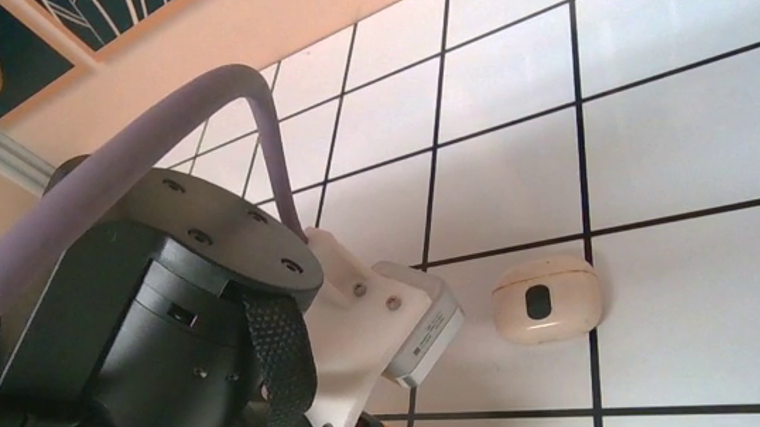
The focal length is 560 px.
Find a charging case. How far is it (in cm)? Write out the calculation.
Position in the image: (545, 297)
Edges: (494, 308), (600, 291)
Span in the image = √((600 - 494)² + (308 - 291)²) = 107 px
Physical span ≈ 5.2 cm
Distance = focal length × physical span / span in the image = 560 × 5.2 / 107 = 27.2 cm
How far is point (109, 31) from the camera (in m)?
0.612
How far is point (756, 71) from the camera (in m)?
0.293
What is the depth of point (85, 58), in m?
0.651
